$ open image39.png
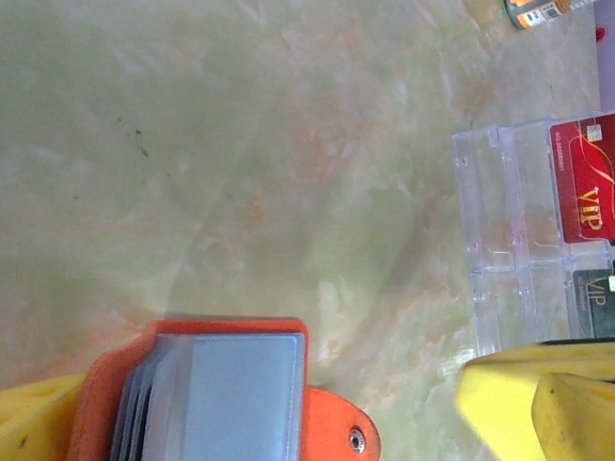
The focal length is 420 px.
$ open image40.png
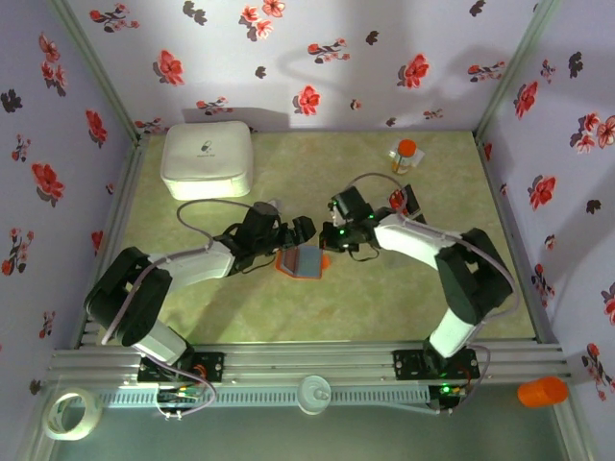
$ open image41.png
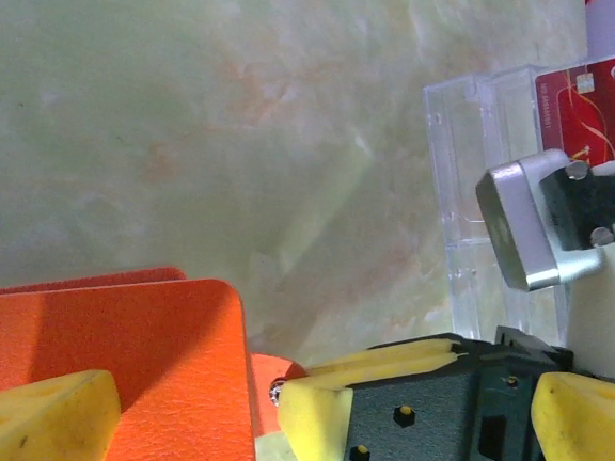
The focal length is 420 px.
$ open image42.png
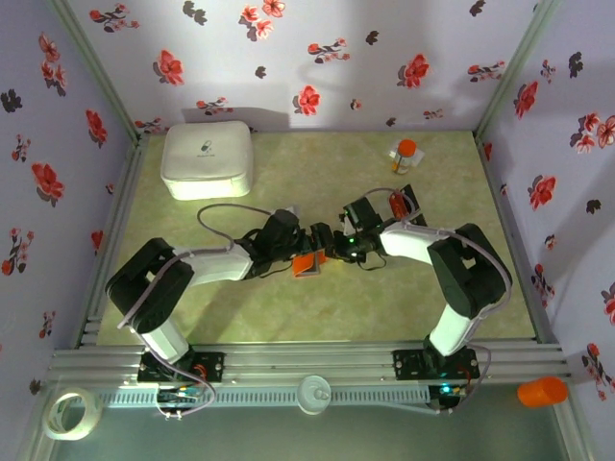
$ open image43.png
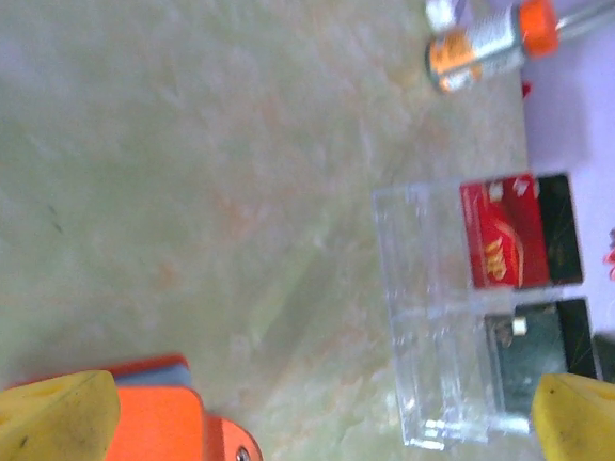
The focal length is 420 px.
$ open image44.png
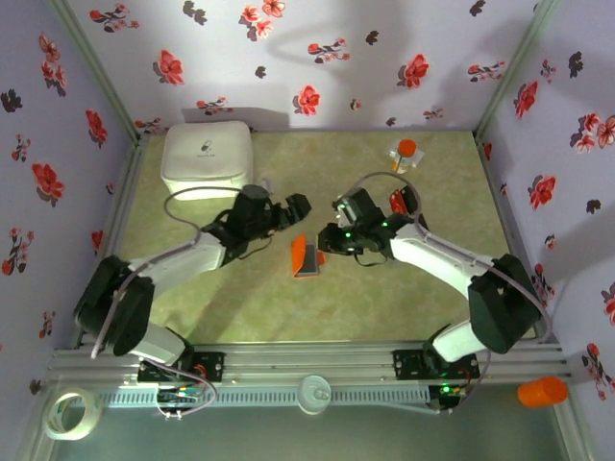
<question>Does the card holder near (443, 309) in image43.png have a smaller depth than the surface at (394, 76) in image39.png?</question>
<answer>No</answer>
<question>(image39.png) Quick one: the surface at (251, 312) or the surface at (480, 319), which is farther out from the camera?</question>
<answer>surface at (480, 319)</answer>
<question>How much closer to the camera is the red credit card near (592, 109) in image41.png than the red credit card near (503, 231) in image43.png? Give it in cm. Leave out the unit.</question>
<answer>7.3</answer>
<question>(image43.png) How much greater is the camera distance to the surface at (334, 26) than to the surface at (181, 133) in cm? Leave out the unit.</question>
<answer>10.3</answer>
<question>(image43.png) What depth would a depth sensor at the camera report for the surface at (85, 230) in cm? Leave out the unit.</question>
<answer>18.0</answer>
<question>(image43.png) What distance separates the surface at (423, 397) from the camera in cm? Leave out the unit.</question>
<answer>33.8</answer>
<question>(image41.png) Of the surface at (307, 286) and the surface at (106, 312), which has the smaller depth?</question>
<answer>surface at (106, 312)</answer>
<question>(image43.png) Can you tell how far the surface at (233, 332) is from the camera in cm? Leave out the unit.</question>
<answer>22.4</answer>
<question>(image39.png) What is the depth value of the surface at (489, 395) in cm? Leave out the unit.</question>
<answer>12.7</answer>
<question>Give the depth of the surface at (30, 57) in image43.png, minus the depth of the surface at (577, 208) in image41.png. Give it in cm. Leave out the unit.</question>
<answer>5.9</answer>
